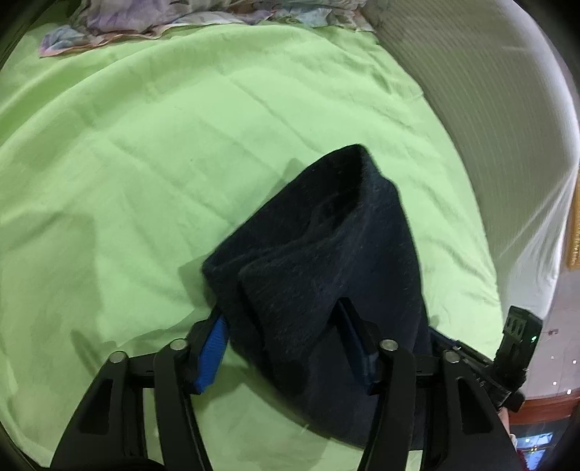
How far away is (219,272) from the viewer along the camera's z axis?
0.124 metres

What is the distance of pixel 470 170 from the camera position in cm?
37.7

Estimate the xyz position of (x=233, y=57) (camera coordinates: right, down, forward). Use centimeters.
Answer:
(-4.7, -16.1, 14.1)

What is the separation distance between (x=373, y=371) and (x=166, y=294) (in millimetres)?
117

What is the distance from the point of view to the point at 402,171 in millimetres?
270

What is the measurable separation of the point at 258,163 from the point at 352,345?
0.445ft

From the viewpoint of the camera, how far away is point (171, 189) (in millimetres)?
124

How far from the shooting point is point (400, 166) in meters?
0.269

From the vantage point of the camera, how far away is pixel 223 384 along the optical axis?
122 millimetres

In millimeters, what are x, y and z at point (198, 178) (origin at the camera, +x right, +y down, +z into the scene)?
(-58, -42, 134)

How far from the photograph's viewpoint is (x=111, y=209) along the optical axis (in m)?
0.102

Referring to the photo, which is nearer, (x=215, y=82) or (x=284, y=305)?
(x=284, y=305)

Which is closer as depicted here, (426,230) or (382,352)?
(382,352)

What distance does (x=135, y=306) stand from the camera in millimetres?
105

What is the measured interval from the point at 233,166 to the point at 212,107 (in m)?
0.054

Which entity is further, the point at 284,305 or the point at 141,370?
the point at 284,305

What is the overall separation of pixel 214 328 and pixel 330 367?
86 millimetres

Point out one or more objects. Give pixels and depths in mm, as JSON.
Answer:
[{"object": "pants", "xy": [326, 261], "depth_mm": 110}, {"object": "bed sheet", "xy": [163, 145], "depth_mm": 121}]
